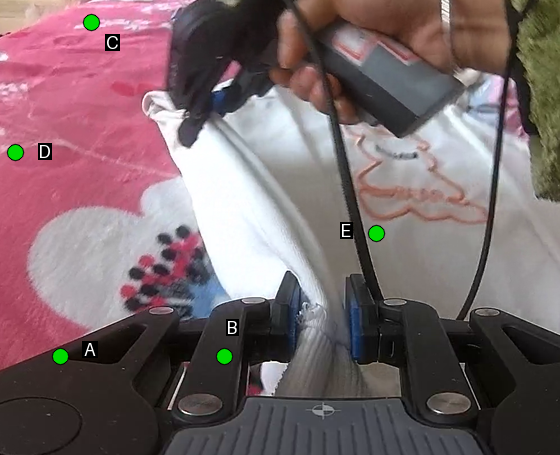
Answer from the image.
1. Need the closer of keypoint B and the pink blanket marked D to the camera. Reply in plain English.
Pretty sure it's keypoint B.
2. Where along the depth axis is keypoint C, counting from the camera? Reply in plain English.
About 64.6 centimeters from the camera.
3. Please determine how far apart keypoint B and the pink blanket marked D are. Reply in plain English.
~33.3 centimeters
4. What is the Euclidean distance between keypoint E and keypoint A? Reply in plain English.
Estimated: 26.4 centimeters.
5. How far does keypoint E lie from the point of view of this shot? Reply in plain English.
Its depth is about 31.1 centimeters.
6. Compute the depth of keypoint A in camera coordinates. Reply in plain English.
7.5 centimeters.
